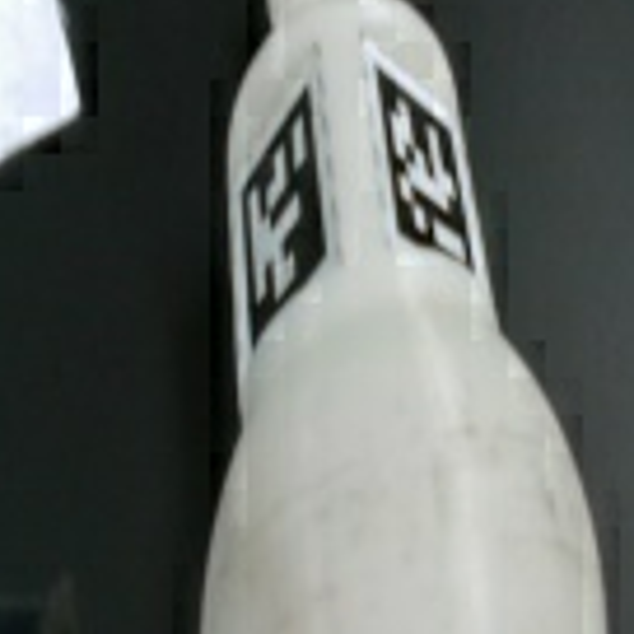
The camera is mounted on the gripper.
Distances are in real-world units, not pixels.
The distance of the point at x=34, y=272 from the point at x=454, y=305 is about 9.6 cm.
The distance of the point at x=132, y=361 from the point at x=375, y=34 is about 6.6 cm.
The distance between the lens and the point at x=501, y=151 is 17.0 cm.
Between the point at x=34, y=272 and the point at x=454, y=305, the one lying at greater depth is the point at x=34, y=272.
Of the point at x=529, y=613 and the point at x=132, y=361, the one farther from the camera is the point at x=132, y=361.
The camera depth at the point at x=375, y=34 is 12.7 cm.
